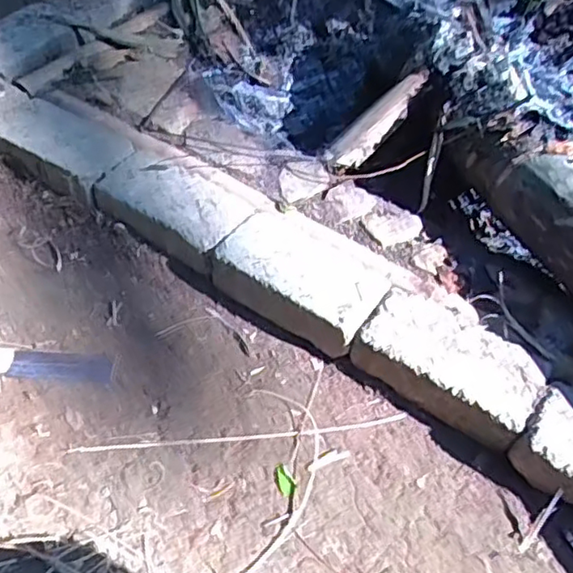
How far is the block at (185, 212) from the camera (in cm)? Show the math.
Edge pixels: (114, 168), (225, 238)
Actual size: about 18.6 cm
Size in pixels = sqrt((225 - 114)^2 + (238 - 168)^2) = 131 px
Focal length: about 630 px
Depth = focal length * actual size / size in pixels = 630 * 18.6 / 131 = 89.5 cm
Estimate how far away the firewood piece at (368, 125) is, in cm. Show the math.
Edge pixels: (428, 71), (333, 167)
Actual size: about 21.5 cm
Size in pixels = sqrt((428 - 333)^2 + (167 - 71)^2) = 135 px
Depth = focal length * actual size / size in pixels = 630 * 21.5 / 135 = 100.3 cm
